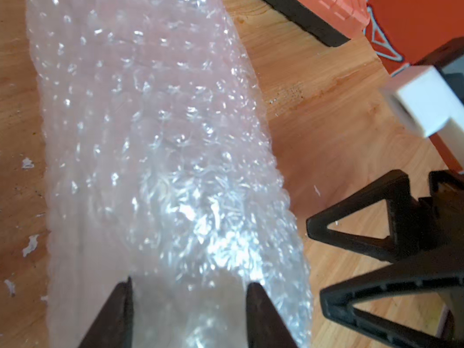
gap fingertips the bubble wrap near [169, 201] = 3 centimetres
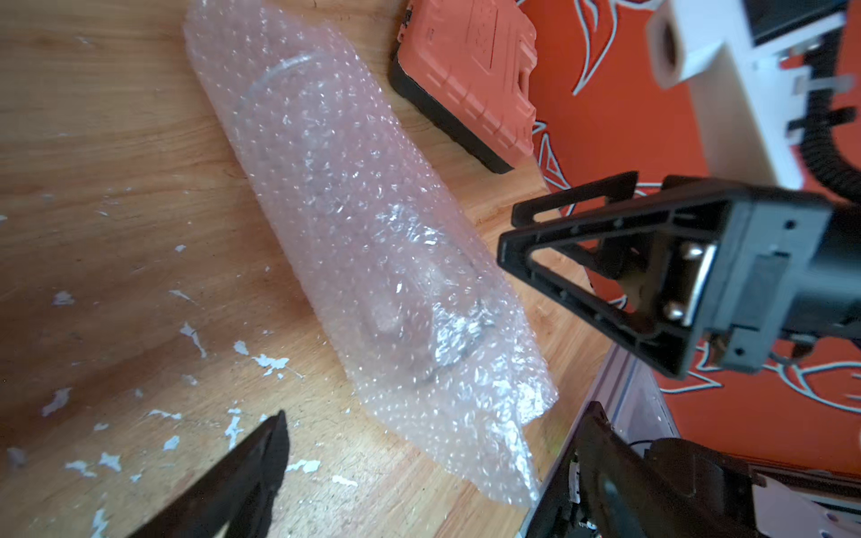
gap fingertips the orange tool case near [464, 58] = 34 centimetres
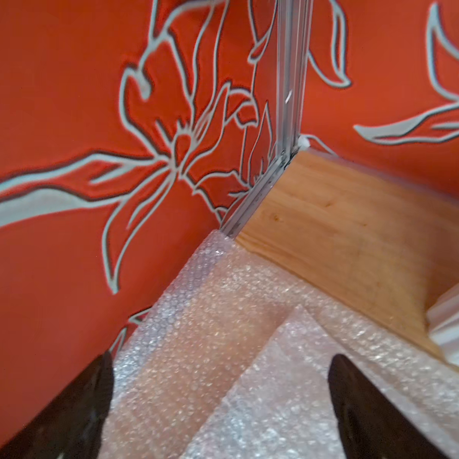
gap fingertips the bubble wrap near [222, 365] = 24 centimetres
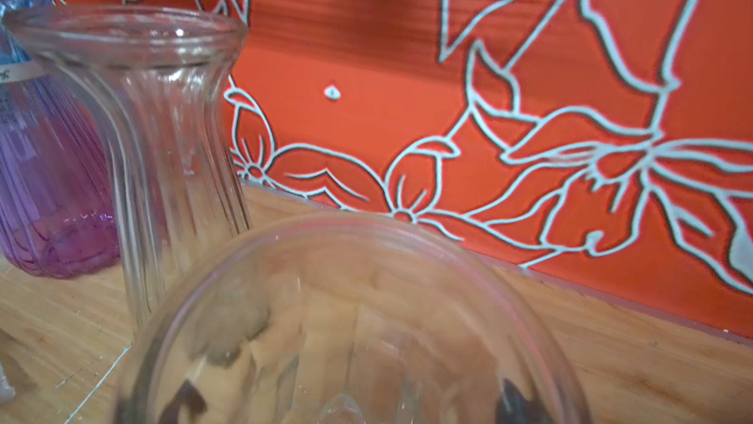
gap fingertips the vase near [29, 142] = 33 centimetres
